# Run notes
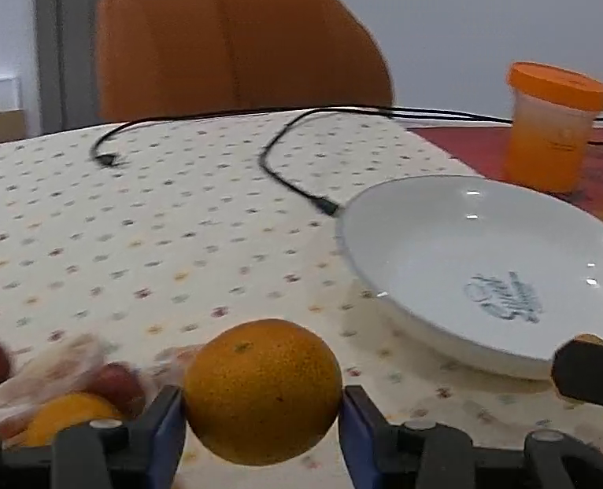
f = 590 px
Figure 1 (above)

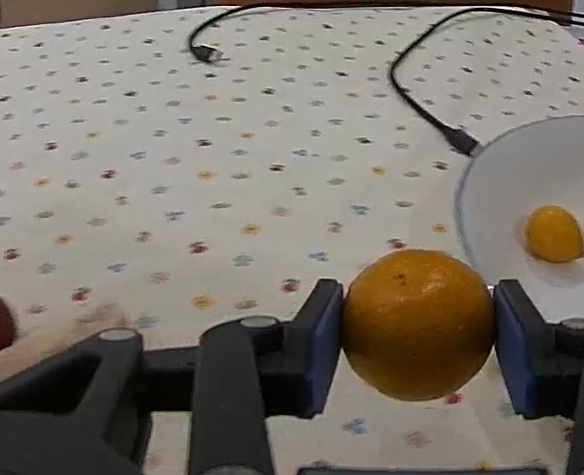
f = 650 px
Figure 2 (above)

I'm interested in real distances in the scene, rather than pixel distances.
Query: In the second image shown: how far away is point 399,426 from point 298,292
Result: 2.9 in
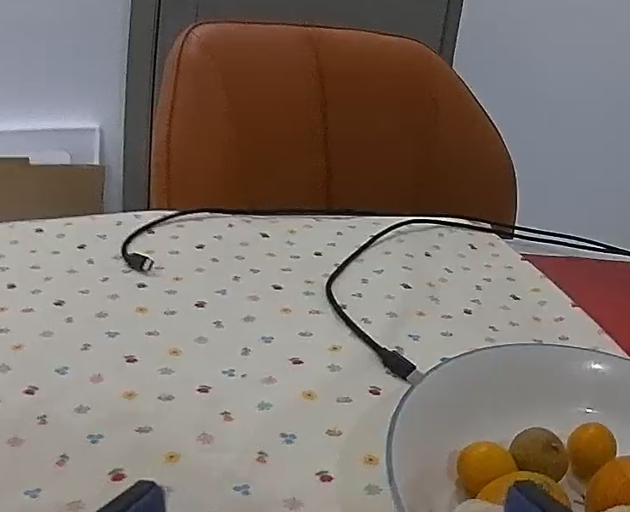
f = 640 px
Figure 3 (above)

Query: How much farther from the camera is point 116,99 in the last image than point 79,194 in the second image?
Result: 49.2 in
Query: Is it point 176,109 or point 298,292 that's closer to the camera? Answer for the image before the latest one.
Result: point 298,292
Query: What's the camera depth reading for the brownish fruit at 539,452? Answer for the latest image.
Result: 9.7 in
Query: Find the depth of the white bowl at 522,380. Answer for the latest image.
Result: 11.6 in
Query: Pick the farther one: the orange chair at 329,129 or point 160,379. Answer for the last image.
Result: the orange chair at 329,129
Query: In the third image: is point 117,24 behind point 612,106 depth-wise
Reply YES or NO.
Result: YES
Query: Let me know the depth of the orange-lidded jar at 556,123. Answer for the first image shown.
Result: 19.2 in
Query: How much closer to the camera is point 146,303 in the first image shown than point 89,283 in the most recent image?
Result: 3.3 in
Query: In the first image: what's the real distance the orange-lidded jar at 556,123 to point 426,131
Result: 6.8 in
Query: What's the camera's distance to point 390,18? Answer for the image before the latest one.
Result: 20.1 in
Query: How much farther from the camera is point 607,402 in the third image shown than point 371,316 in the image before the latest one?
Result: 6.4 in
